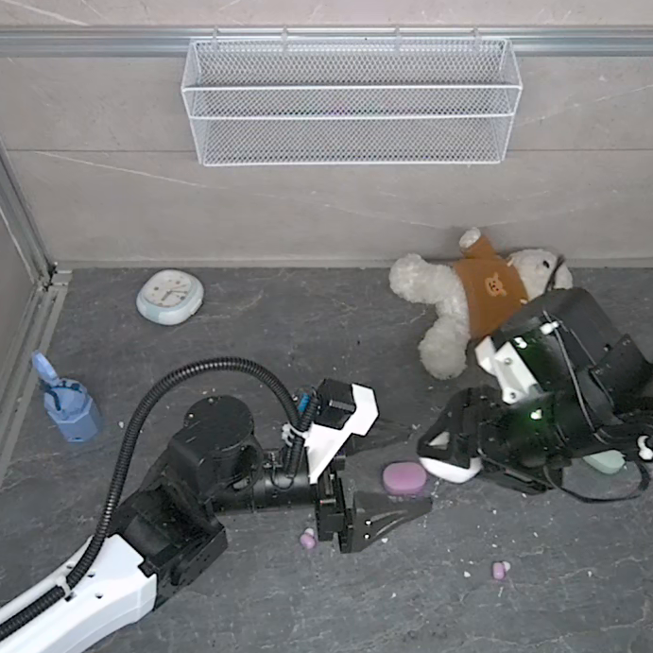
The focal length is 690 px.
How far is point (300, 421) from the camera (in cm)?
56.2
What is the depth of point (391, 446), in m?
0.68
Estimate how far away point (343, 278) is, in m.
1.22
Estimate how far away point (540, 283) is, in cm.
109.3
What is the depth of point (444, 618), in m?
0.85
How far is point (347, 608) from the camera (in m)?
0.86
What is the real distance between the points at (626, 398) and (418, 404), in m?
0.60
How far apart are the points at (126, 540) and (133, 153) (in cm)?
71.5
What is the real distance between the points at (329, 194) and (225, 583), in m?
0.62
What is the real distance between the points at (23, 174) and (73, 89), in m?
0.19
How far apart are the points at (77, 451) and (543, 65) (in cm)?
87.2
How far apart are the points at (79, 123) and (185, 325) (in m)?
0.35
